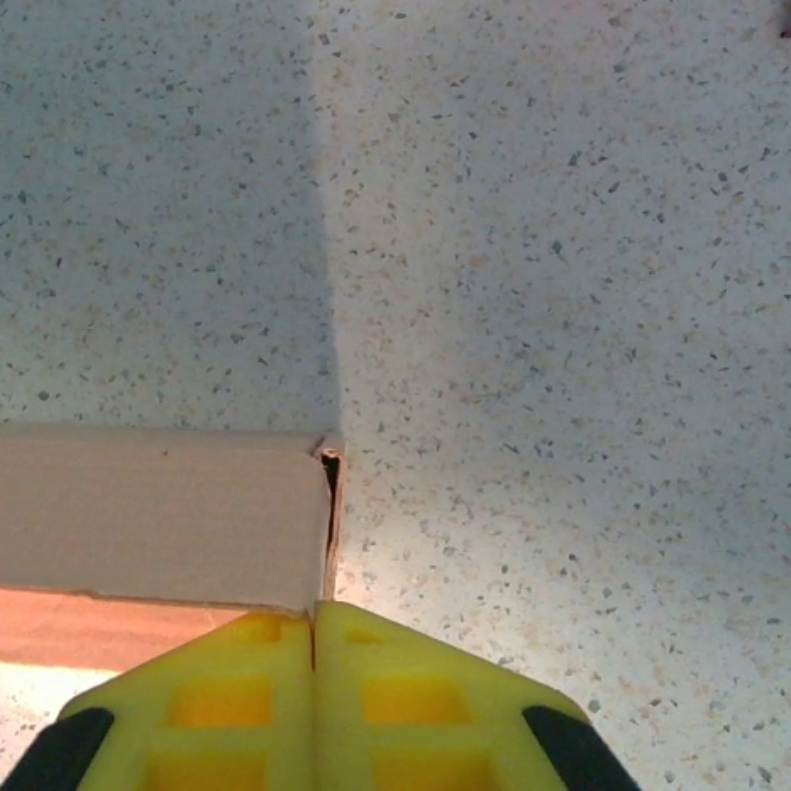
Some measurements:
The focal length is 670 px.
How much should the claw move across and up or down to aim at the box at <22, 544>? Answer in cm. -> Go 4.7 cm left and 0.3 cm up.
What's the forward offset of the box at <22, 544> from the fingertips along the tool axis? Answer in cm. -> 1.6 cm more.
